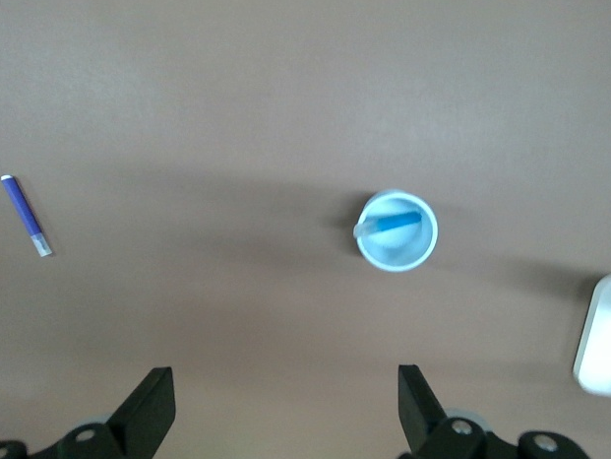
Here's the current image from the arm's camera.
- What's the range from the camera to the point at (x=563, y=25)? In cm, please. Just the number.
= 44.9
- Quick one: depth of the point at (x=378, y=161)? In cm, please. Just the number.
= 51.0
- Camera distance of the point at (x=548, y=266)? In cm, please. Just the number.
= 50.6
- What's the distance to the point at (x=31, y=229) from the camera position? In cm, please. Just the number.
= 58.7
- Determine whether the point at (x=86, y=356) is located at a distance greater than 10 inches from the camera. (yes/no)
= Yes.
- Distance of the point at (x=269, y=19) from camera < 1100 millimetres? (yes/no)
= Yes.
